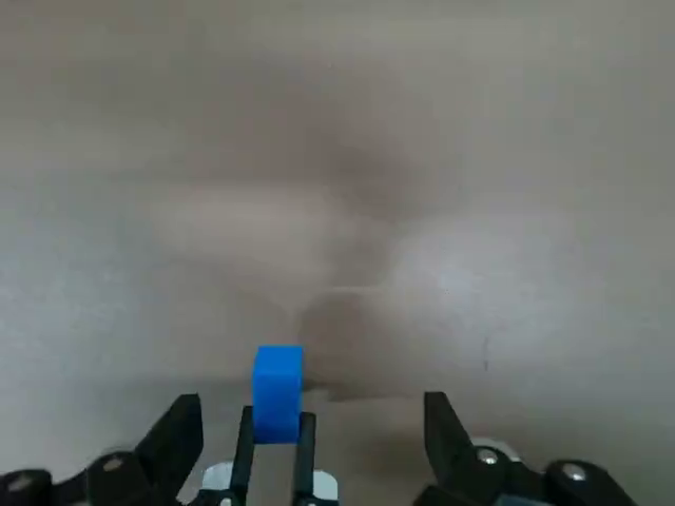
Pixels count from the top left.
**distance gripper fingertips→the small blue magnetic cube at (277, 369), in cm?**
Roughly 2.5cm.

